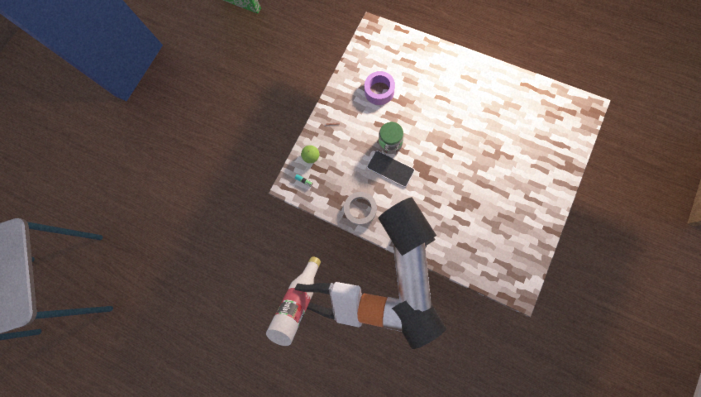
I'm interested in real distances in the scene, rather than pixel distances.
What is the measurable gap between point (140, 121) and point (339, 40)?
123.2 cm

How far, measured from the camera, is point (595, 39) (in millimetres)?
2015

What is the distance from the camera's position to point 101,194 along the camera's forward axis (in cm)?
200.8

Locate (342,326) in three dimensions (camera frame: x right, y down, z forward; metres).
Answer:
(-0.038, 0.614, 1.765)

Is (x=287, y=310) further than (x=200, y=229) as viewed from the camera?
No

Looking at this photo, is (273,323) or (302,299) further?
(302,299)

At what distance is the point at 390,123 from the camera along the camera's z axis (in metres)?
1.226

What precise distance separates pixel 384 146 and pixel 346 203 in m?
0.231

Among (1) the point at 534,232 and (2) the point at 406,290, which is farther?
(1) the point at 534,232

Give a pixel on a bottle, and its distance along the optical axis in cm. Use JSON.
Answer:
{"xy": [293, 307], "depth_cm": 83.4}

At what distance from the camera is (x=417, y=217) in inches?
29.79

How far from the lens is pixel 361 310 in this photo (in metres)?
0.815

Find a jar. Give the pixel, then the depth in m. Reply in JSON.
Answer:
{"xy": [391, 137], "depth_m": 1.214}

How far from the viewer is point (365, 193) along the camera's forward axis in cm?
125.0

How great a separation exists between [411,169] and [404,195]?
9.6cm

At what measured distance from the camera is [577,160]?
1251 mm

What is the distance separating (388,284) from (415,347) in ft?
3.355

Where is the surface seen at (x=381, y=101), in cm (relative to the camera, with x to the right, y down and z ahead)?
(11.2, -34.9, 131.9)

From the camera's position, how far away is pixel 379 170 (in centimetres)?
128.2
